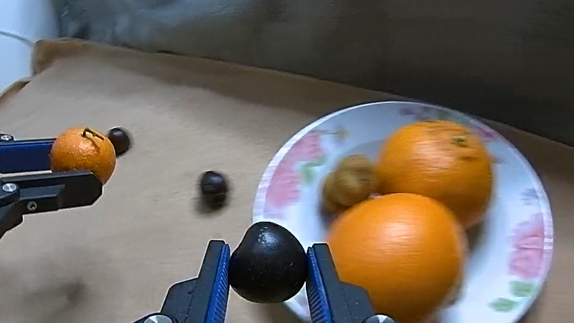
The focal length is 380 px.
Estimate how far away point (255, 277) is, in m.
0.111
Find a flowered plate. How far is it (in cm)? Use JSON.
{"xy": [528, 201], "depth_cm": 18.5}
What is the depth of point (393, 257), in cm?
13.2
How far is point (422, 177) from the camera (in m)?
0.180
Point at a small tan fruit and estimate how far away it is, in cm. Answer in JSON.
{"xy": [349, 186], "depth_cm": 19.4}
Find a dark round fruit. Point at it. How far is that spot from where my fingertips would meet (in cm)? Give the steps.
Where the fingertips would meet: at (265, 262), depth ≈ 12.9 cm
Dark round fruit: at (267, 271), depth ≈ 11.1 cm
Ahead = object depth − fingertip depth = 11.1 − 12.9 = -1.8 cm
Right of the fingertips ≈ 0.0 cm
Down from the fingertips ≈ -0.2 cm
Distance = √(ahead² + right² + down²) = √((-1.8)² + 0.0² + (-0.2)²) = 1.8 cm
